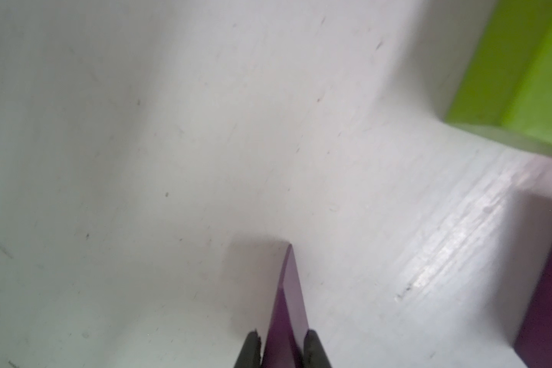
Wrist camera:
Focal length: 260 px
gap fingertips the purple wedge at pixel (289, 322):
1.7 cm.
